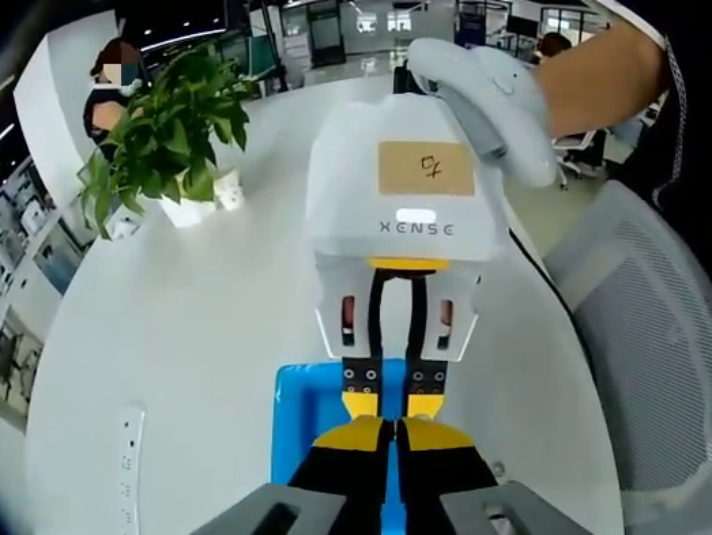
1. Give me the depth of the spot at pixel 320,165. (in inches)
Somewhere near 3.4 in.
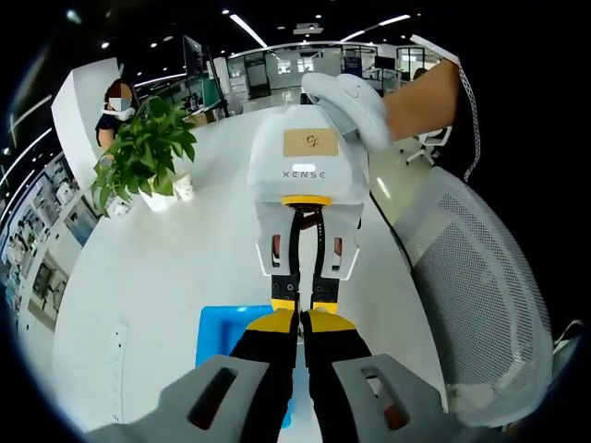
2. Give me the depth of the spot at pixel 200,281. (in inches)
Somewhere near 13.0 in.
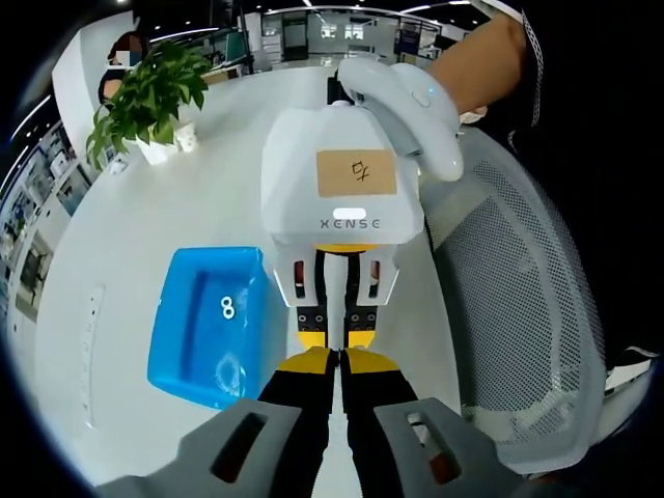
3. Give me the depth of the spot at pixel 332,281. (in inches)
Somewhere near 10.2 in.
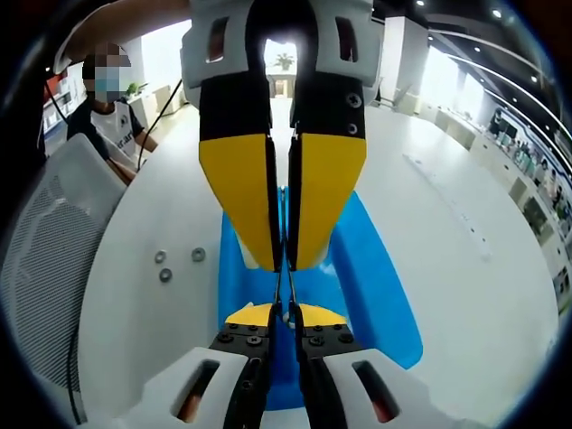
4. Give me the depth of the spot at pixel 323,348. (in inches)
Somewhere near 2.4 in.
